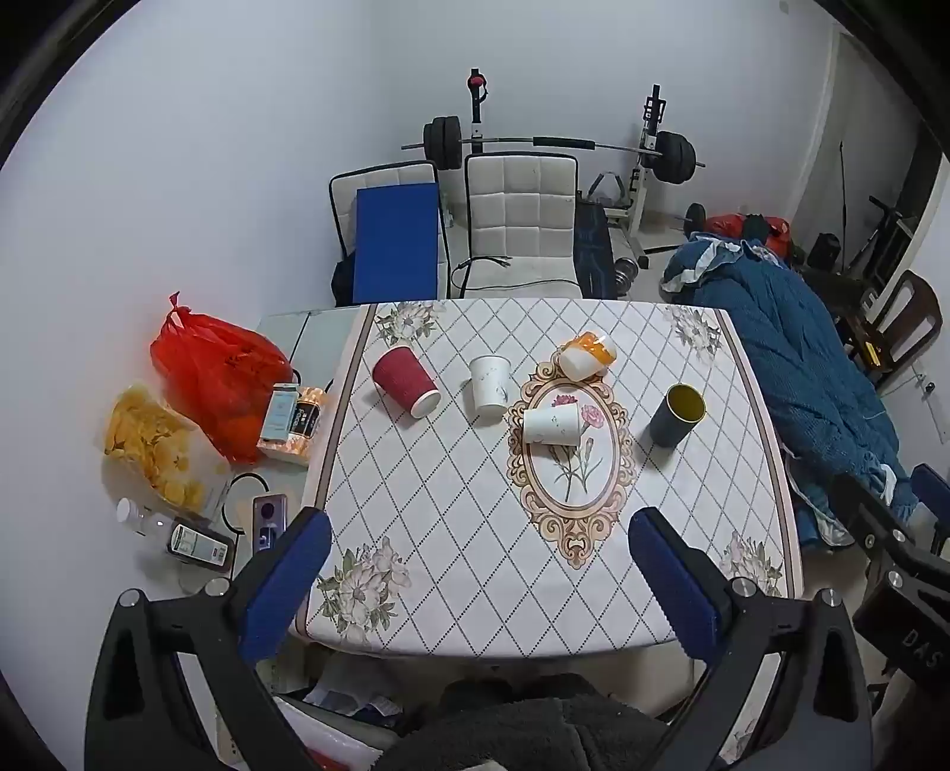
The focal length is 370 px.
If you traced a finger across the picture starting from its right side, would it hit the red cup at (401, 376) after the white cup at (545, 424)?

yes

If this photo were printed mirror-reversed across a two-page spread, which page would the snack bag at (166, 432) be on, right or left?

right

